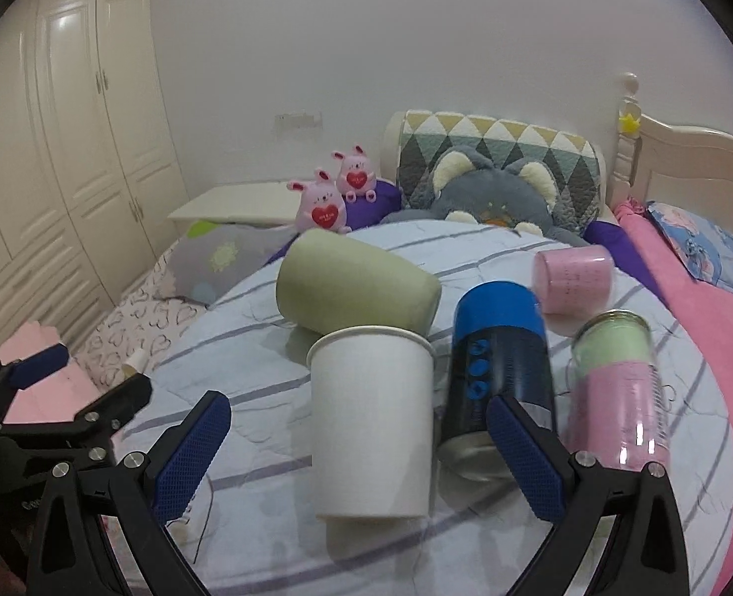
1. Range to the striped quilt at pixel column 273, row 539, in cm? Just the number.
12.2
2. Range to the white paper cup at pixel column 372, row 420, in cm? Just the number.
12.3
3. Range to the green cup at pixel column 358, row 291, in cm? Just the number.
19.7
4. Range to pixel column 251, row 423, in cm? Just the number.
18.2
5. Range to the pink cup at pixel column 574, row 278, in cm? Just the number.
21.1
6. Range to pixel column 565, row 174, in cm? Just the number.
72.9
